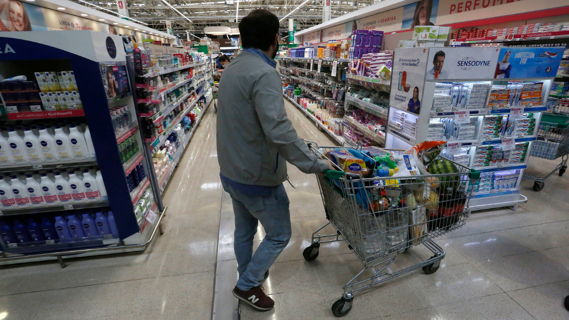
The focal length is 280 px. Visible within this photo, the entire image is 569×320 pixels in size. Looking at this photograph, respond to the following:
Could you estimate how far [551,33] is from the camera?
14.0 ft

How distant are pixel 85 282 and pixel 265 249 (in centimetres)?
167

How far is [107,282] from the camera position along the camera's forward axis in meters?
2.36

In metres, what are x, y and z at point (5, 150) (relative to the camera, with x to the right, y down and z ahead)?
(-2.18, -0.08, 2.21)

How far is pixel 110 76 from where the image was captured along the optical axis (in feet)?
7.65

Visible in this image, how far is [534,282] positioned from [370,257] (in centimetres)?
146

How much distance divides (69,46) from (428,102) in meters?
3.00

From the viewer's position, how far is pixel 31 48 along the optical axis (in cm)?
198

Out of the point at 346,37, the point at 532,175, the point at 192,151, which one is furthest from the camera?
the point at 346,37

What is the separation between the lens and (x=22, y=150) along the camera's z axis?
2232 mm

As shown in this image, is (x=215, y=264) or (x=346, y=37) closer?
(x=215, y=264)

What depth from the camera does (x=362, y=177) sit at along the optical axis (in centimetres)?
174

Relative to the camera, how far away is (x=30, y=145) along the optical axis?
2.23 meters

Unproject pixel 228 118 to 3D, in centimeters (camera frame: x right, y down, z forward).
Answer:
(-31, -23, 160)

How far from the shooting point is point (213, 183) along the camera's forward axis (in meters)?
4.27

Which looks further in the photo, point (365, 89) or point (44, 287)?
point (365, 89)

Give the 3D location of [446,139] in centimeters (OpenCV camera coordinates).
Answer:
(166, -21, 289)

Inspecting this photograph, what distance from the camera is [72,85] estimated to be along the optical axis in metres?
2.23

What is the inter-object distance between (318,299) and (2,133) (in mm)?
2794

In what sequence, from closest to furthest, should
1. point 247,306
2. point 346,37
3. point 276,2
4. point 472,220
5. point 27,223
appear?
point 247,306
point 27,223
point 472,220
point 346,37
point 276,2

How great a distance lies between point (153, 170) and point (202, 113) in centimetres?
613

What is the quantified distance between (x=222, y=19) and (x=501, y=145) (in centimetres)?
2806

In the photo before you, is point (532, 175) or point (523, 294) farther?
point (532, 175)
